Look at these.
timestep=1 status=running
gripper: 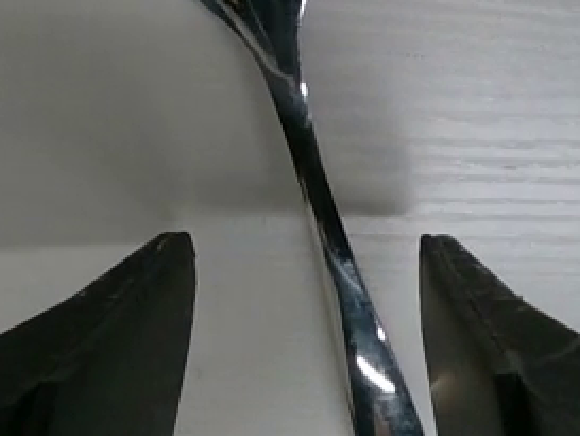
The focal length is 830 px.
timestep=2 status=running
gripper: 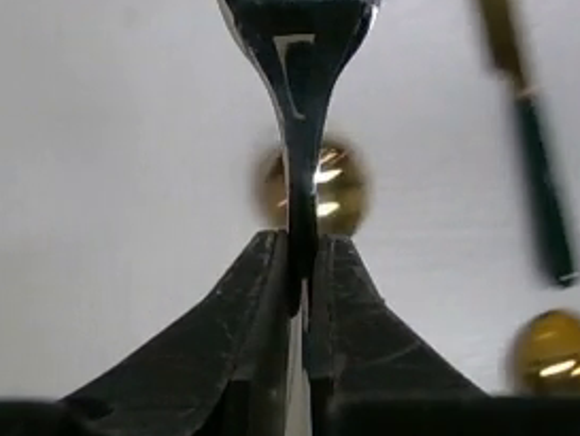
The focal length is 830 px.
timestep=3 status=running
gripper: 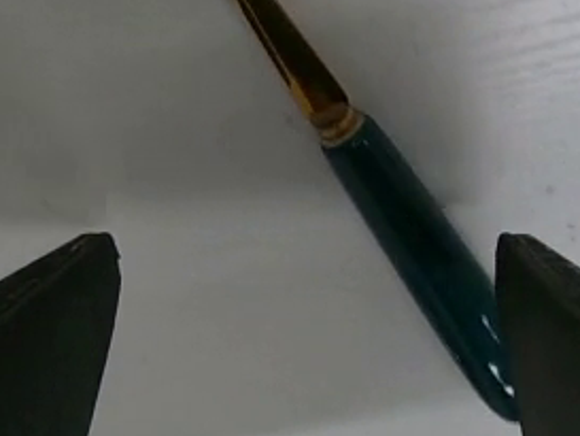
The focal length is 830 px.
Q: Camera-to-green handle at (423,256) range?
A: Around 0.157 metres.
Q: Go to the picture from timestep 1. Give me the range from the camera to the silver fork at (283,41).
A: Around 0.137 metres.
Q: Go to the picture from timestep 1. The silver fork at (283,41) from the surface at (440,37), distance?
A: Around 0.028 metres.
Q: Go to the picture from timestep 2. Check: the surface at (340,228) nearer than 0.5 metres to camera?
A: Yep.
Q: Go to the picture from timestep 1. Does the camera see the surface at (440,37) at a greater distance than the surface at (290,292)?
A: Nope.
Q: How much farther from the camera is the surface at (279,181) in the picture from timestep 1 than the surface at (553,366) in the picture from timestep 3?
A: 0.045 metres.
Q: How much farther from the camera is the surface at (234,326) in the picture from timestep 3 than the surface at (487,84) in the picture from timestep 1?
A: 0.030 metres.
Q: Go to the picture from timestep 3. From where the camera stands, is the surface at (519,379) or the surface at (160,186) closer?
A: The surface at (519,379).
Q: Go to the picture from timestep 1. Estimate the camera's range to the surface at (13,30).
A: Around 0.136 metres.
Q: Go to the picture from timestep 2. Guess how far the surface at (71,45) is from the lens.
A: Around 0.288 metres.
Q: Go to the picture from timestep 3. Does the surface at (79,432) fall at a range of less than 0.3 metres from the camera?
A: Yep.
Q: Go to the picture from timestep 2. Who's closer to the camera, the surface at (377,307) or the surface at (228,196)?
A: The surface at (377,307).
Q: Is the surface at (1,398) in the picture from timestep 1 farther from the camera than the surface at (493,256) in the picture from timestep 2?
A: Nope.
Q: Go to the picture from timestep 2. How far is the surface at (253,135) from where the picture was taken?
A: Around 0.307 metres.
